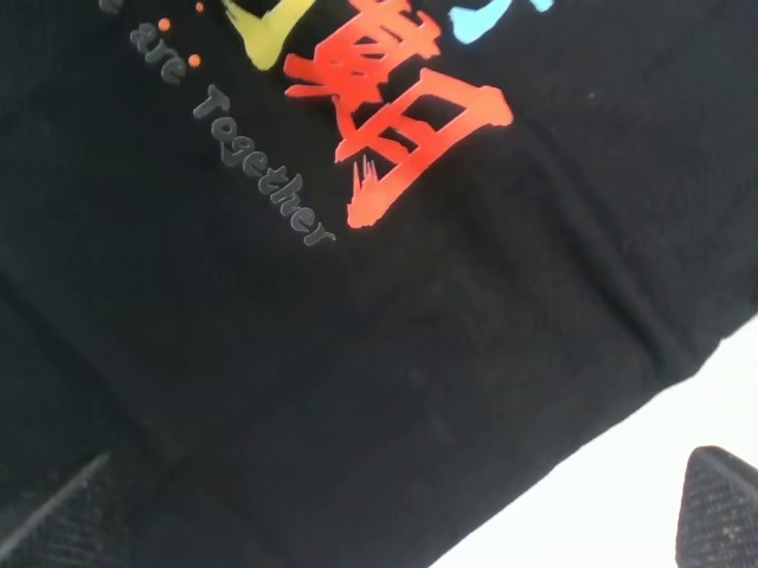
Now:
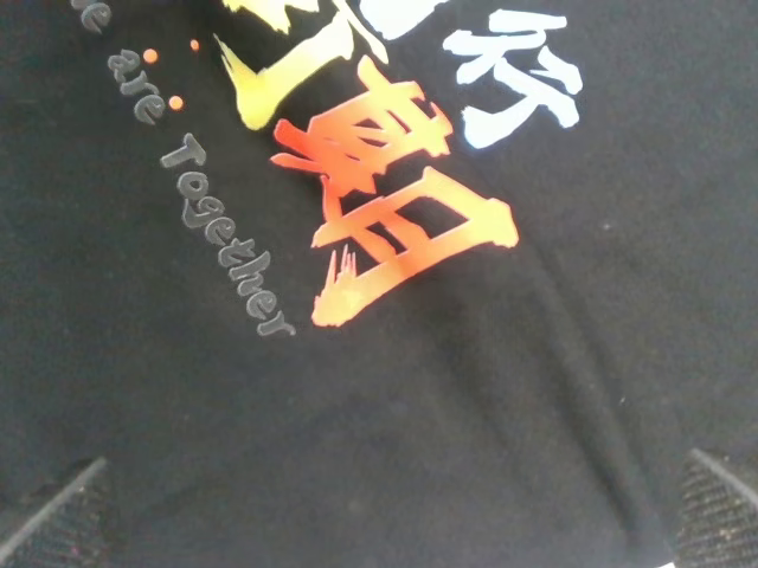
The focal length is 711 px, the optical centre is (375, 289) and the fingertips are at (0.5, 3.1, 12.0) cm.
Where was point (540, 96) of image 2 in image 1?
out of view
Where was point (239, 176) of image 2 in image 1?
[261, 114]
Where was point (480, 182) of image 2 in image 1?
[471, 74]
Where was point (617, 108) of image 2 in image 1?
out of view
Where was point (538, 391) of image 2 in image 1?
[551, 250]
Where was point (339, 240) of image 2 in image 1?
[357, 152]
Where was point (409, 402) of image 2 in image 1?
[444, 281]
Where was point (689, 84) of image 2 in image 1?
out of view
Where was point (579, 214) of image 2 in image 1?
[565, 88]
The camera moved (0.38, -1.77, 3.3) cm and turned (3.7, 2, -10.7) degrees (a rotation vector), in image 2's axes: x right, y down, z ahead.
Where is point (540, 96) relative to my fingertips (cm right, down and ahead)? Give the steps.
Same point in image 1: out of view, so can't triangulate
Depth by eye ≈ 21.4 cm
Right of the camera = (x - centre x) * depth / focal length = (540 - 375) * 21.4 / 711 = 5.0 cm
Down from the camera = (y - centre y) * depth / focal length = (96 - 289) * 21.4 / 711 = -5.8 cm
From the fingertips = (right, down, depth) - fingertips = (5.0, -5.8, 21.4) - (0.5, 3.1, 12.0) = (4.5, -8.9, 9.4) cm
Is that point where the fingertips would close? no
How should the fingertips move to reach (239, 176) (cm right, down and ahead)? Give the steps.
Same point in image 1: (261, 114)
Lens distortion: small
Without the rotation = (261, 114) rotated by (-3.7, -2, 10.7) degrees = (267, 141)
Shift in y = 141 - 176 = -35 px
Pixels from centre = 141 - 289 = -148 px
Depth = (focal length * move down - pixels from centre * move ahead) / shift = (711 * (-1.77) - (-148) * 3.3) / (-35) = (-1258.47 - (-488.4)) / (-35) = -770.07 / (-35) = 22.0 cm
Right of the camera = (x - centre x) * depth / focal length = (239 - 375) * 22.0 / 711 = -4.2 cm
Down from the camera = (y - centre y) * depth / focal length = (176 - 289) * 22.0 / 711 = -3.5 cm
From the fingertips = (right, down, depth) - fingertips = (-4.2, -3.5, 22.0) - (0.5, 3.1, 12.0) = (-4.7, -6.6, 10.0) cm
Is that point where the fingertips would close? no
